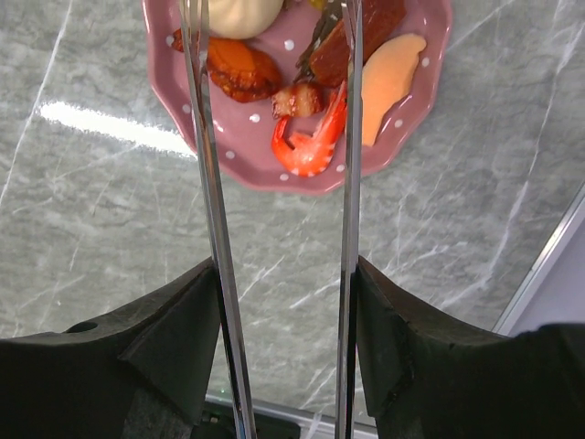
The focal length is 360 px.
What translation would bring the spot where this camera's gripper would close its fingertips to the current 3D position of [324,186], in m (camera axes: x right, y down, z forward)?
(0.024, -0.042, 0.121)

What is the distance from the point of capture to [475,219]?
0.294 metres

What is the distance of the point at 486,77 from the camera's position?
0.249m

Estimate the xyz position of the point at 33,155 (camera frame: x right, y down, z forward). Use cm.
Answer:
(-22.4, -5.2, 29.9)

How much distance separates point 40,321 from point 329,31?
1.324 feet

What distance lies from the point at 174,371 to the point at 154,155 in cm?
23.6

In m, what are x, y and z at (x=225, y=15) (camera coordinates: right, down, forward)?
(-0.044, -0.120, 0.211)

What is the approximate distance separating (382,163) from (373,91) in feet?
0.162

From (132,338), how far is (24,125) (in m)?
0.306

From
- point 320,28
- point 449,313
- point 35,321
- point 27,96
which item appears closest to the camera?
point 320,28

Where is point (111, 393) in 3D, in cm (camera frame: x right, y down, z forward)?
(-3.3, 3.1, 6.2)

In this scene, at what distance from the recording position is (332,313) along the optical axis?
13.59 inches

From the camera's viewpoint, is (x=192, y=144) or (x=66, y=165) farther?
(x=66, y=165)

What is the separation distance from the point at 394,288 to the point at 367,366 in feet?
0.087

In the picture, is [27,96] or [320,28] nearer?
[320,28]

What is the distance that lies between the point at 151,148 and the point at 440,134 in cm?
22.6

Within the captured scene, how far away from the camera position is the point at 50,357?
0.154ft

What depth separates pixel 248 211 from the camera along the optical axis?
1.004ft

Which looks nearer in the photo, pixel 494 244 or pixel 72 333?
pixel 72 333

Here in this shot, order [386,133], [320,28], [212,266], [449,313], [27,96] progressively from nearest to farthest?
[212,266], [320,28], [386,133], [27,96], [449,313]

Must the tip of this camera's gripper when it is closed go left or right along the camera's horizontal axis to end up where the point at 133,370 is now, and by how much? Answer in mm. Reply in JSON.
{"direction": "left", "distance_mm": 27}

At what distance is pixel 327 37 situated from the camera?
0.711 feet

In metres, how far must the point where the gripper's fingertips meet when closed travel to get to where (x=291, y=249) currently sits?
0.170

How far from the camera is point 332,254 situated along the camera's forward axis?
1.043 feet

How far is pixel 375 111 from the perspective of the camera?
0.806ft

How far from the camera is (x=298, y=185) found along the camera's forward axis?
271 mm

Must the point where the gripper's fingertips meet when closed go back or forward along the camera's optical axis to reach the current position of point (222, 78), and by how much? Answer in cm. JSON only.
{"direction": "forward", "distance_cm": 7.8}
